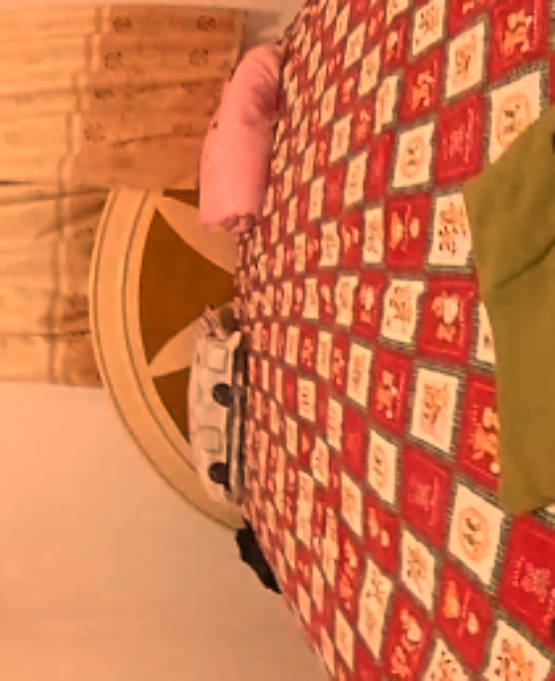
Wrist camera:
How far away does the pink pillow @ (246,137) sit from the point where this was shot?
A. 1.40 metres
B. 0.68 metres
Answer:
A. 1.40 metres
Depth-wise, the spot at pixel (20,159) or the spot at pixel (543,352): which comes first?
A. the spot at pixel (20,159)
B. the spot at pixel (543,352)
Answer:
B. the spot at pixel (543,352)
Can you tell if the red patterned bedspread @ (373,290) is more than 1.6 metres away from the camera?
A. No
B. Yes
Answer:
A. No
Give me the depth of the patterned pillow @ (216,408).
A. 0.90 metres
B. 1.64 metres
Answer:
B. 1.64 metres
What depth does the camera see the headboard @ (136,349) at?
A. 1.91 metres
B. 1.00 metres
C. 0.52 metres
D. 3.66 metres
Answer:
A. 1.91 metres
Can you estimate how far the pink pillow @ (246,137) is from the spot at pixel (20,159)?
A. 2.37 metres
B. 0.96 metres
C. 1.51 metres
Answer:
B. 0.96 metres
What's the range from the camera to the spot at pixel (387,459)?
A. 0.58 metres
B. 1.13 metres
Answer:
A. 0.58 metres
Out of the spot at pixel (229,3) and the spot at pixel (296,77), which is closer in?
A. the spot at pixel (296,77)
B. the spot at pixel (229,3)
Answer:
A. the spot at pixel (296,77)
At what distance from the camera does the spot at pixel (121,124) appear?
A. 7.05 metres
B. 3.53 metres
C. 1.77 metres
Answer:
C. 1.77 metres
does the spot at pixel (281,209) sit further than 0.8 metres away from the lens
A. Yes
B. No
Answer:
A. Yes
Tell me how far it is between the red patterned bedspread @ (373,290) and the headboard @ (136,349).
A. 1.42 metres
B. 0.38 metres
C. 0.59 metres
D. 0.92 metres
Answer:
A. 1.42 metres
